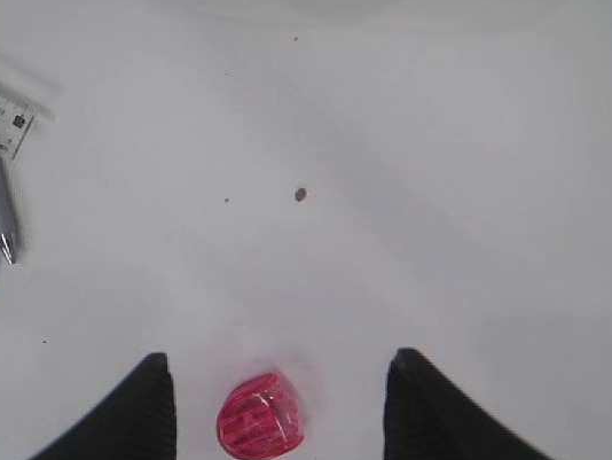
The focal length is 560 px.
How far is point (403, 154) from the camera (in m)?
0.273
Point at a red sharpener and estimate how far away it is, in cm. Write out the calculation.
Position in the image: (260, 418)
Edges: (216, 438), (300, 402)
Apparent size = √((300 − 216)² + (438 − 402)²) = 91 px
Real size ≈ 4.5 cm
Depth = focal length × real size / apparent size = 560 × 4.5 / 91 = 27.7 cm
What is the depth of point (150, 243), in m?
0.290
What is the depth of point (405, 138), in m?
0.272
